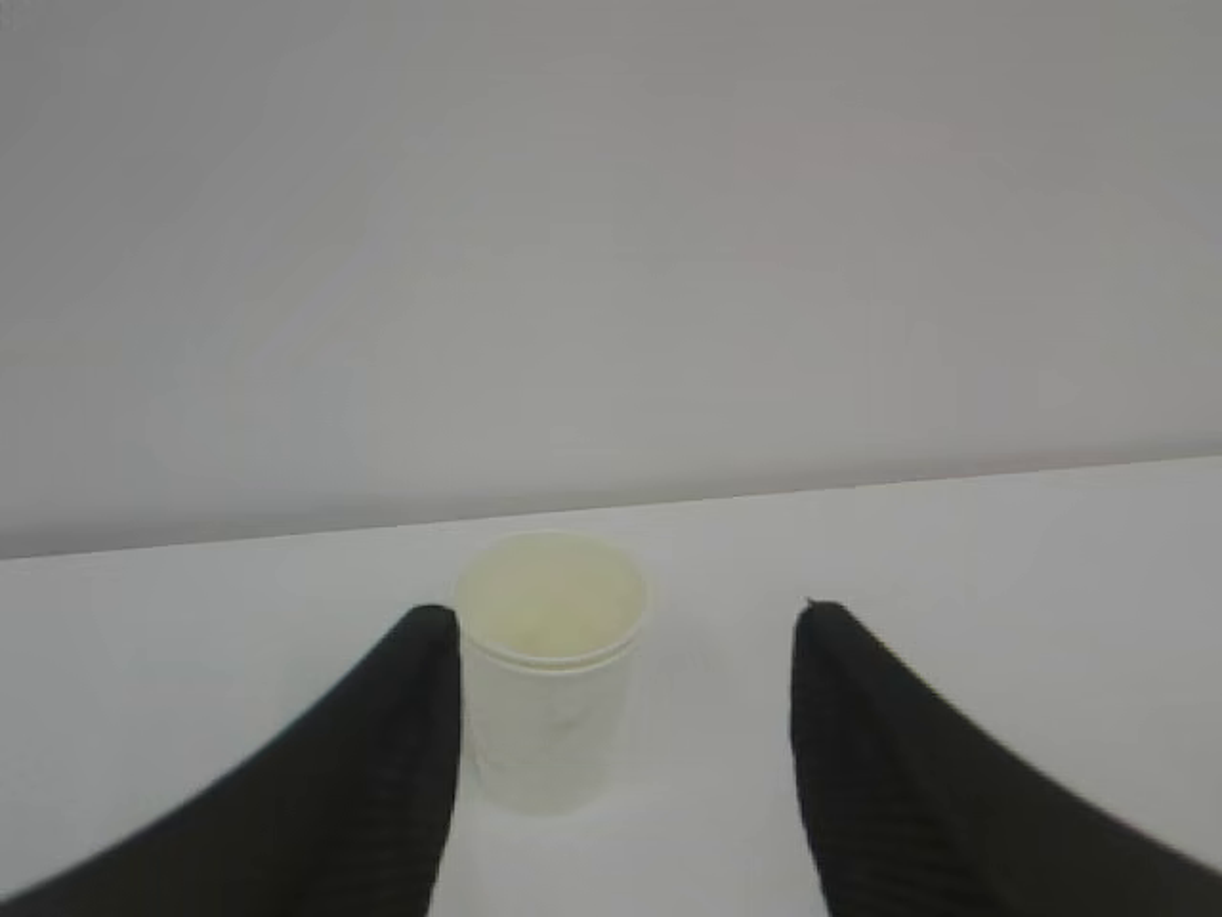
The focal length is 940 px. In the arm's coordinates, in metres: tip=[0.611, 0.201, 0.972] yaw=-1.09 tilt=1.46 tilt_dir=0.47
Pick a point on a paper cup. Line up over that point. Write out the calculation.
Paper cup: at (548, 667)
Spot straight below the gripper: below the picture
Gap right in the picture ≈ -0.010 m
Gap up in the picture ≈ 0.144 m
Picture right, in the arm's axes = (cos(yaw), sin(yaw)) = (cos(-1.09), sin(-1.09)) = (0.462, -0.887)
Picture up, in the arm's axes = (-sin(yaw), cos(yaw)) = (0.887, 0.462)
Move = gap right × picture right + gap up × picture up = -0.010 × (0.462, -0.887) + 0.144 × (0.887, 0.462) = (0.123, 0.075) m
Goal = tip + move = (0.611, 0.201) + (0.123, 0.075) = (0.734, 0.276) m
Length of the move = √(0.123² + 0.075²) = 0.144 m
Lined up before moving (within 0.02 m)? 0.144 ≥ 0.02, so no
